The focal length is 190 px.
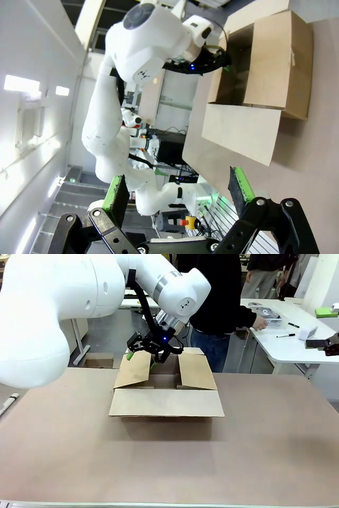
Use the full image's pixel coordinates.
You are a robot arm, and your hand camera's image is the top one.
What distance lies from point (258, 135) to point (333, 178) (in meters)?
0.203

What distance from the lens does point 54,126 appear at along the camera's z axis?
3.816 metres

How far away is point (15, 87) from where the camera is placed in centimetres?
186.3

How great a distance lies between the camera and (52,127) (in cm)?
370.7

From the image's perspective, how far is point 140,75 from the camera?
38.6cm

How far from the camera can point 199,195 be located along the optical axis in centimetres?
92.4

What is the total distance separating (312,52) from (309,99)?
0.125 m

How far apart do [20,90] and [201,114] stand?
8.059 feet

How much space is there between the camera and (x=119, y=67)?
0.373m

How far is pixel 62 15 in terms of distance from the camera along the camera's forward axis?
106.76 inches

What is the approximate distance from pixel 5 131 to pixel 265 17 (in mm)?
2704

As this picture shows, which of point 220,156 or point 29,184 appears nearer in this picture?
point 220,156

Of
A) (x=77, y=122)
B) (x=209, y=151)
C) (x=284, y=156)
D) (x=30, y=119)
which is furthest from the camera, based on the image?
(x=77, y=122)

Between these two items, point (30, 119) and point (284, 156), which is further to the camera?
point (30, 119)

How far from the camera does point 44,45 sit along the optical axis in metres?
2.438

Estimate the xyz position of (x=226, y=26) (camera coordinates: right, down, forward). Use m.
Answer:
(0.205, -0.376, 0.602)

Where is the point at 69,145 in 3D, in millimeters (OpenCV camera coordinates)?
(-3108, 429, 5465)
